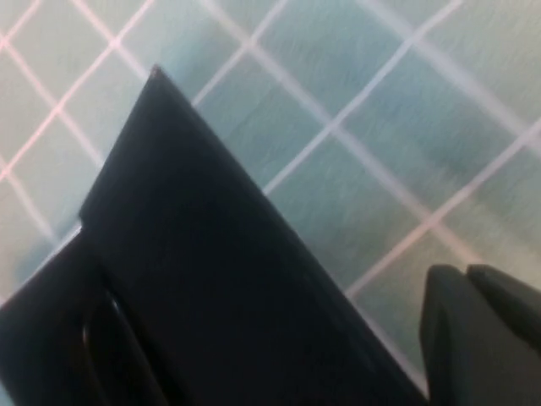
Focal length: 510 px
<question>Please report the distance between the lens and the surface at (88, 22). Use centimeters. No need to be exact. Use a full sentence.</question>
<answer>Seen from the camera, the surface at (88, 22) lies at a depth of 26 centimeters.</answer>
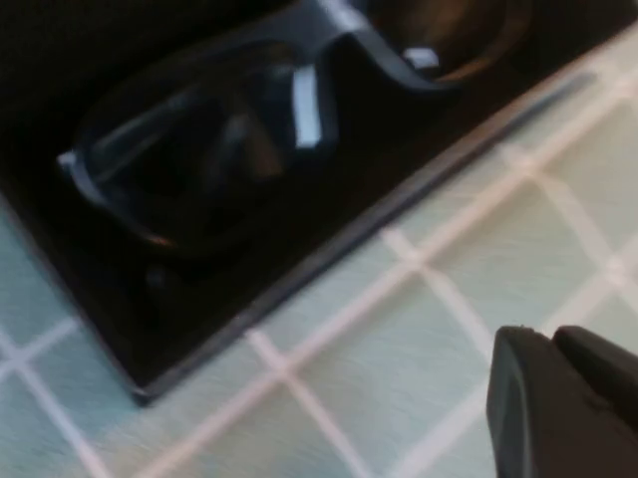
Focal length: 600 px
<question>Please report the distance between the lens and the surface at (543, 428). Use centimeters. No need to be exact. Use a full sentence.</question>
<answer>Seen from the camera, the surface at (543, 428) lies at a depth of 8 centimeters.</answer>
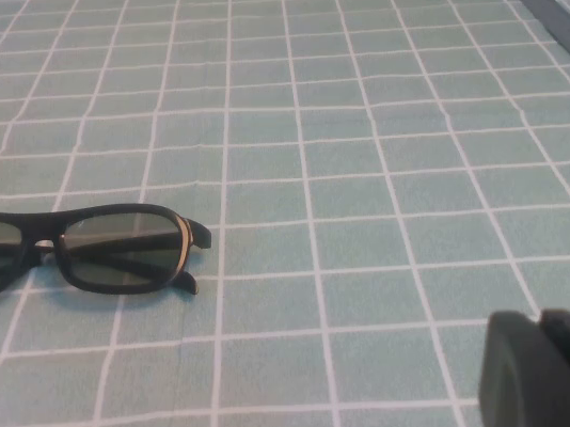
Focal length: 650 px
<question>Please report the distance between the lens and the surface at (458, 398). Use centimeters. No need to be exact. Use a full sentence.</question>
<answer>Seen from the camera, the surface at (458, 398) lies at a depth of 27 centimeters.</answer>
